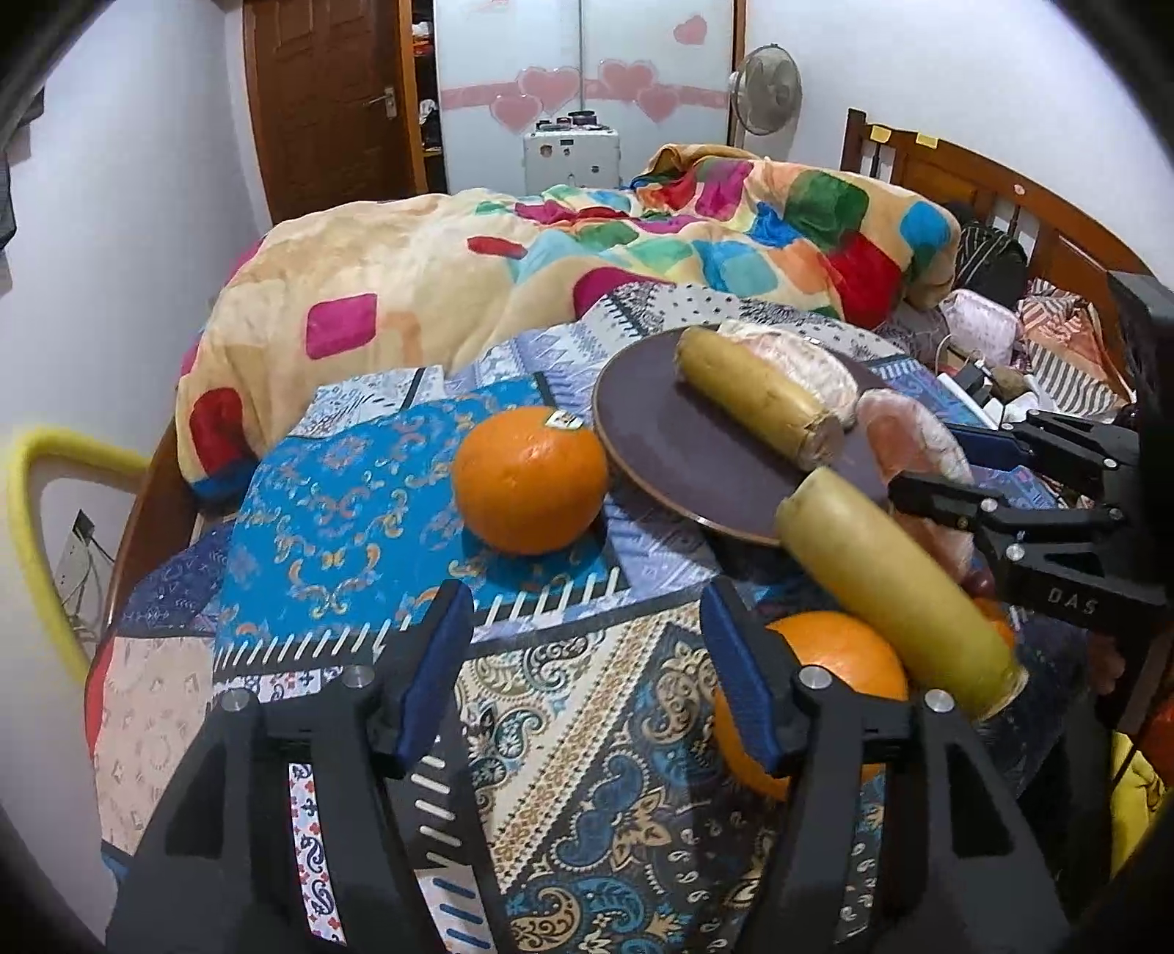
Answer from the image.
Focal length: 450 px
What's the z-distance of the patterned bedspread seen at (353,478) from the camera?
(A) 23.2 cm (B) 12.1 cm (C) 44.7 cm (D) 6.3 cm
A
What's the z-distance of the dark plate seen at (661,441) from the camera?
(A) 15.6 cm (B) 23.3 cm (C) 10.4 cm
B
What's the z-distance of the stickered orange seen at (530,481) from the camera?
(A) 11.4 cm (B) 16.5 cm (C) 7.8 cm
B
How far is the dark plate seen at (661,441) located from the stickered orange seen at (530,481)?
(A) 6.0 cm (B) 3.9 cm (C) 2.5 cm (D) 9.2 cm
D
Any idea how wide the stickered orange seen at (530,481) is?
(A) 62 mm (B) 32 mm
A
